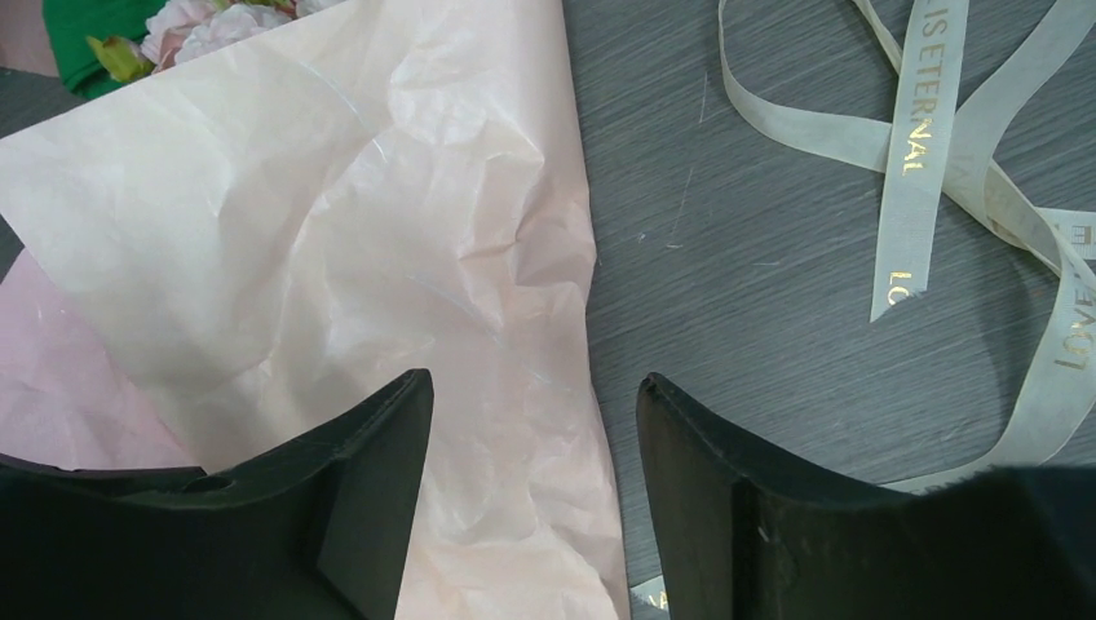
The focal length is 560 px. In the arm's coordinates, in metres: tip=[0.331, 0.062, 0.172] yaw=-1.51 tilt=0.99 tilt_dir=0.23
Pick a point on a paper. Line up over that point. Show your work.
Paper: pixel (299, 213)
Where the gripper would land: (605, 376)
Offset right in the image: about -0.129 m
Offset up in the image: about 0.075 m
Image right, in the arm's axes = (cos(yaw), sin(yaw)) = (cos(-1.51), sin(-1.51)) = (0.061, -0.998)
Image up, in the arm's axes = (-sin(yaw), cos(yaw)) = (0.998, 0.061)
Move = offset right * image right + offset up * image up = -0.129 * (0.061, -0.998) + 0.075 * (0.998, 0.061) = (0.067, 0.133) m
Goal = tip + move = (0.331, 0.062) + (0.067, 0.133) = (0.398, 0.195) m
Distance to move = sqrt(0.067^2 + 0.133^2) = 0.149 m
Lined up before moving (within 0.02 m)? 0.149 >= 0.02, so no
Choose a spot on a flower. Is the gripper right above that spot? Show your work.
Flower: pixel (199, 44)
Where the gripper would land: (605, 376)
Offset right in the image: about -0.171 m
Offset up in the image: about 0.152 m
Image right, in the arm's axes = (cos(yaw), sin(yaw)) = (cos(-1.51), sin(-1.51)) = (0.061, -0.998)
Image up, in the arm's axes = (-sin(yaw), cos(yaw)) = (0.998, 0.061)
Move = offset right * image right + offset up * image up = -0.171 * (0.061, -0.998) + 0.152 * (0.998, 0.061) = (0.141, 0.180) m
Goal = tip + move = (0.331, 0.062) + (0.141, 0.180) = (0.472, 0.242) m
Distance to move = sqrt(0.141^2 + 0.180^2) = 0.229 m
Lined up (within 0.02 m)? 0.229 >= 0.02, so no
